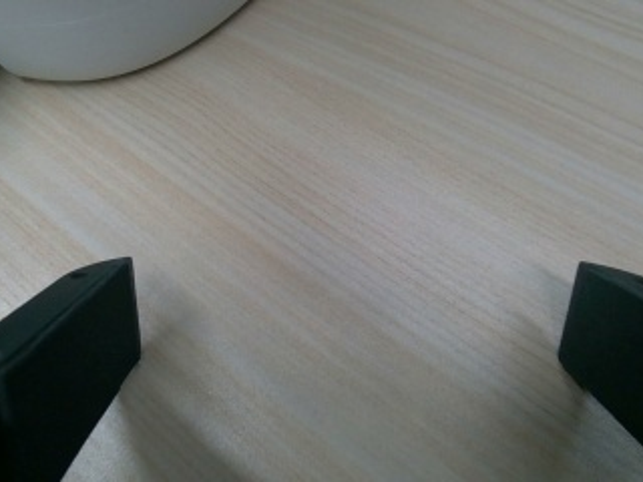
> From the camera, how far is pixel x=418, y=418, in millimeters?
92 millimeters
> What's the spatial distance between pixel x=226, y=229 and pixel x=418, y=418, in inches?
2.5 inches
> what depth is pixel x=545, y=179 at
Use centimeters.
12.1 centimeters
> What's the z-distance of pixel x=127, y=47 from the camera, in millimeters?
119 millimeters
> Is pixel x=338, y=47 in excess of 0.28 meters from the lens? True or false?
false
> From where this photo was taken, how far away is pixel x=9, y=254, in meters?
0.105 meters
